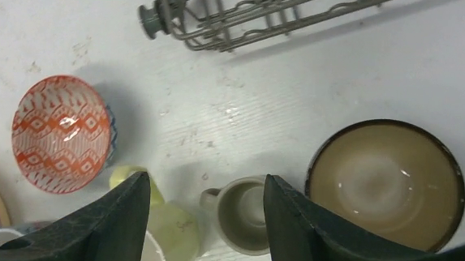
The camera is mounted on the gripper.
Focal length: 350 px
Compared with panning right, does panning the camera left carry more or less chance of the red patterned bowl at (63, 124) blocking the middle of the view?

More.

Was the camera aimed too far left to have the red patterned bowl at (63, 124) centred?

No.

